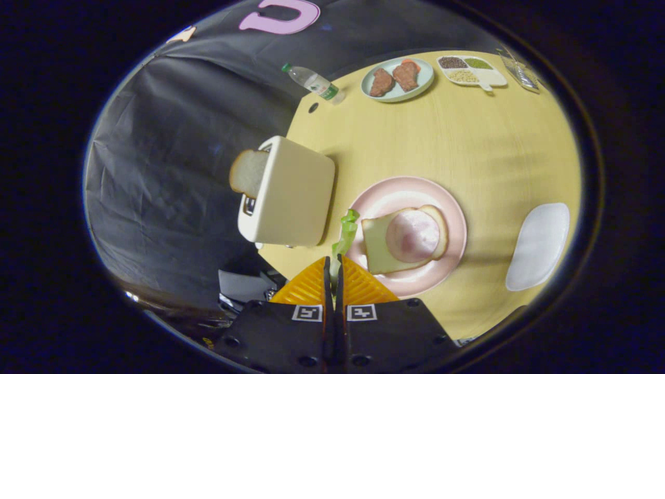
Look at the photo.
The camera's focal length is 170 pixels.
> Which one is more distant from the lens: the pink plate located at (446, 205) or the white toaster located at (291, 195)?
The white toaster
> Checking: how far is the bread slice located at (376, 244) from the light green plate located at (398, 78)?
42.7 cm
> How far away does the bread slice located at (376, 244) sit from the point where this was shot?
25.4 cm
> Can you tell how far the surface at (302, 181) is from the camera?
31.5 cm
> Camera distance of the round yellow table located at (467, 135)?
20.5 cm
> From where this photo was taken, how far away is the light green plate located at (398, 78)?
30.3 cm
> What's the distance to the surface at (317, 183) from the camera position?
34.2 cm
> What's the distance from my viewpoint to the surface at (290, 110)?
75.2 cm
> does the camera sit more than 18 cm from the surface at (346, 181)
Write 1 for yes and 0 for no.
1
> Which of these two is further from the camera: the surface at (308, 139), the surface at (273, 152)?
The surface at (308, 139)
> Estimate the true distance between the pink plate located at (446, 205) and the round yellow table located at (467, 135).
14.5 cm
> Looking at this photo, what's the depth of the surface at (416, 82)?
28.0 cm
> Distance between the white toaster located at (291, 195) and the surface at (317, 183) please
6.6 cm
